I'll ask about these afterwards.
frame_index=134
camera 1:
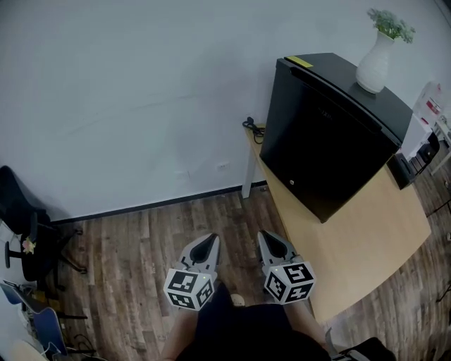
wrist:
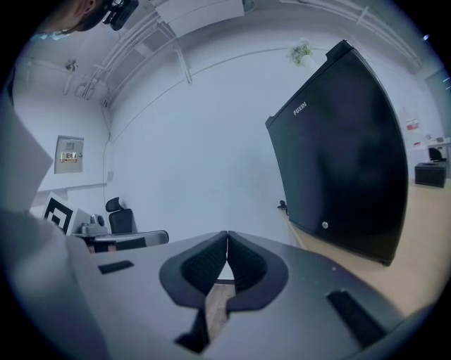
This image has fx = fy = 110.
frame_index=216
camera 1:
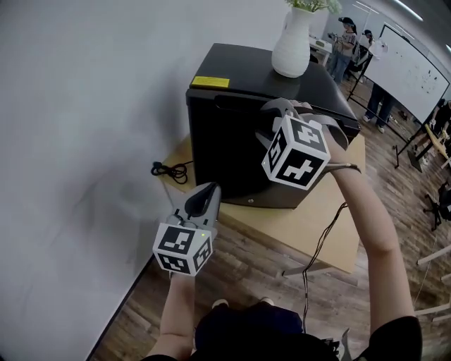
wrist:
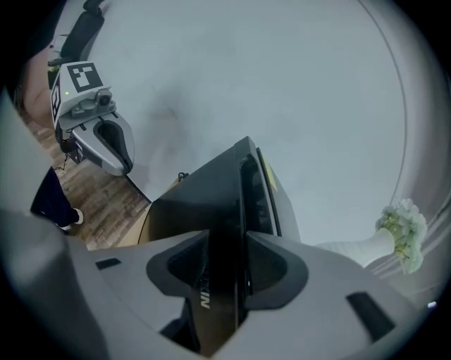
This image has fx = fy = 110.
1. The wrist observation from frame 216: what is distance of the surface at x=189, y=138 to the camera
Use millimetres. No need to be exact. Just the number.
494
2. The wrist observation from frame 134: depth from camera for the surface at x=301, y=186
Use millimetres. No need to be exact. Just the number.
328
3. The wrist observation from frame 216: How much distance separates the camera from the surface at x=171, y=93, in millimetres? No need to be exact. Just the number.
380
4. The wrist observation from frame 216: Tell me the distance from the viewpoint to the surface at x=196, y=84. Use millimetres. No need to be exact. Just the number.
345
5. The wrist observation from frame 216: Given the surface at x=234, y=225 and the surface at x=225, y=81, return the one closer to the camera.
surface at x=234, y=225
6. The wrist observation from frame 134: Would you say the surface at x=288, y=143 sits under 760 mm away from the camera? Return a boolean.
True
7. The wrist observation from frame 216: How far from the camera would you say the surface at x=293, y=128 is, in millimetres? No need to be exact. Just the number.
367
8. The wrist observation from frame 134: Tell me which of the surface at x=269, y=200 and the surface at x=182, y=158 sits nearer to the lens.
surface at x=269, y=200
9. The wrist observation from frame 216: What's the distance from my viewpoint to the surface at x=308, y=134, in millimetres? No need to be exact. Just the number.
361
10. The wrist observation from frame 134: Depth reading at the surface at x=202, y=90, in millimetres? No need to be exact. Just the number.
788
